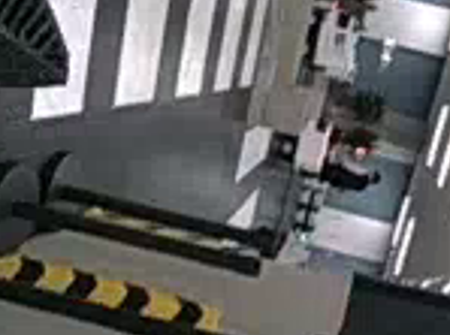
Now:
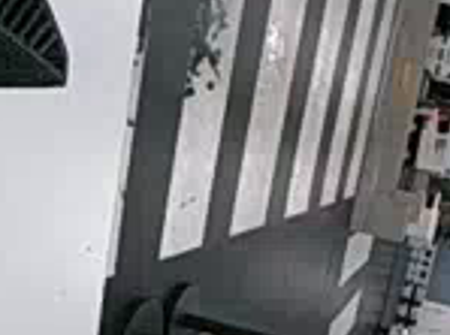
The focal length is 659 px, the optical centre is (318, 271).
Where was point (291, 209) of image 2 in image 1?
[182, 88]
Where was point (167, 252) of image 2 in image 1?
[41, 112]
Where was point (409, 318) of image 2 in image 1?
[307, 224]
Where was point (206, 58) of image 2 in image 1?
out of view
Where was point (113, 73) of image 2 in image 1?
out of view
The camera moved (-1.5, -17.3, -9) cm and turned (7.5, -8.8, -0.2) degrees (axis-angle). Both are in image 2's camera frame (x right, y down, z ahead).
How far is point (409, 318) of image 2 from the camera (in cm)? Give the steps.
Match in image 1: (307, 224)
Lens distortion: small
Corrected for the turn = (307, 224) rotated by (-7.5, 8.8, 0.2) degrees = (409, 311)
Shift in y = 311 - 318 = -7 px, too small to triangulate
Depth ≈ 1349.0 cm
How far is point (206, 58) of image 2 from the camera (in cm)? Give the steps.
Match in image 1: out of view, so can't triangulate
Depth ≈ 246.3 cm
